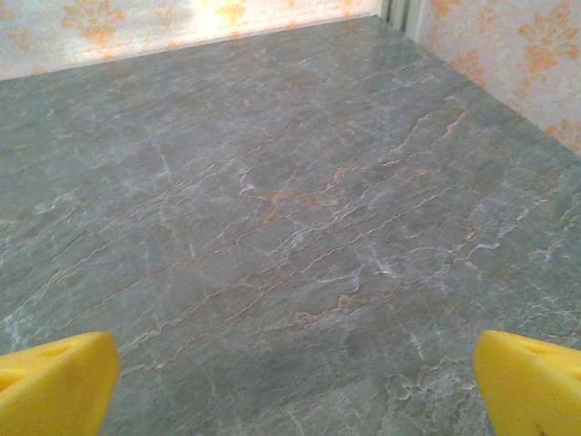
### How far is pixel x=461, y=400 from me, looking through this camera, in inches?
Approx. 5.6 inches

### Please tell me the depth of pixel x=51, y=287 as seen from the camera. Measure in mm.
Approx. 187 millimetres

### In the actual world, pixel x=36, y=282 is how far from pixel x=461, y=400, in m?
Approx. 0.216 metres

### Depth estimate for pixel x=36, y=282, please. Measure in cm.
Approx. 19.0 centimetres

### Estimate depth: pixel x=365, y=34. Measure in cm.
Approx. 39.3 centimetres

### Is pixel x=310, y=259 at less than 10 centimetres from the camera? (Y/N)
N

